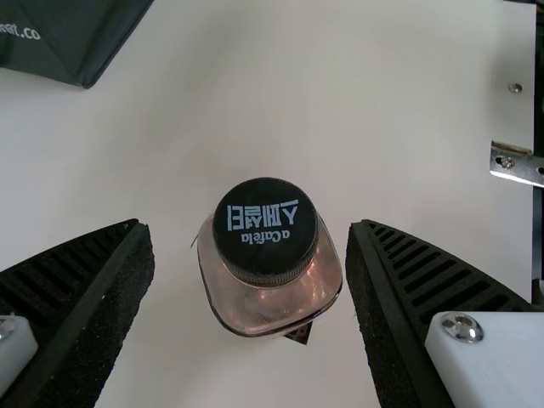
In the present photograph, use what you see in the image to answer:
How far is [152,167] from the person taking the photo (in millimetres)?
321

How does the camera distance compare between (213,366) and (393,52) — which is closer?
(213,366)

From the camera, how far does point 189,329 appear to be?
0.855 feet

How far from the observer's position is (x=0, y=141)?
335 millimetres

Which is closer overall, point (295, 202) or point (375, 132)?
point (295, 202)

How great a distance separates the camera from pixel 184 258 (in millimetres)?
284

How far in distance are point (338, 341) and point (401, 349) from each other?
0.671 ft

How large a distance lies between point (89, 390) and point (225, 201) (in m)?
0.069

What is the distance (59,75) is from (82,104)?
43mm

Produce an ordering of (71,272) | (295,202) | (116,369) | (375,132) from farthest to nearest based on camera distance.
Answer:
1. (375,132)
2. (116,369)
3. (295,202)
4. (71,272)

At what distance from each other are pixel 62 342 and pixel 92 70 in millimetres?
373

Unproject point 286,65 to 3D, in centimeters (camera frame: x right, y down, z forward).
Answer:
(1.6, -15.0, 37.2)

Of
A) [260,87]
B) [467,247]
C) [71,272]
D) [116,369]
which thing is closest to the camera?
[71,272]

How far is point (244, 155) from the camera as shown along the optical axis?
12.79 inches

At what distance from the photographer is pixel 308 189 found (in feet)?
1.016

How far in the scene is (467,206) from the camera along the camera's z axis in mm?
301

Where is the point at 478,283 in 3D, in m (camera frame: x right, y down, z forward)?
(0.052, 0.021, 0.083)

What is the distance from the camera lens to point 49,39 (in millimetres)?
316

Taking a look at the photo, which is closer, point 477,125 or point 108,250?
point 108,250

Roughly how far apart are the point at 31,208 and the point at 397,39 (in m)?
0.428

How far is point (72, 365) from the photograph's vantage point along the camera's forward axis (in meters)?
0.068

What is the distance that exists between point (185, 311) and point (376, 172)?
0.211 metres

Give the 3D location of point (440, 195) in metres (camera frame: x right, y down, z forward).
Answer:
(0.157, -0.004, 0.306)
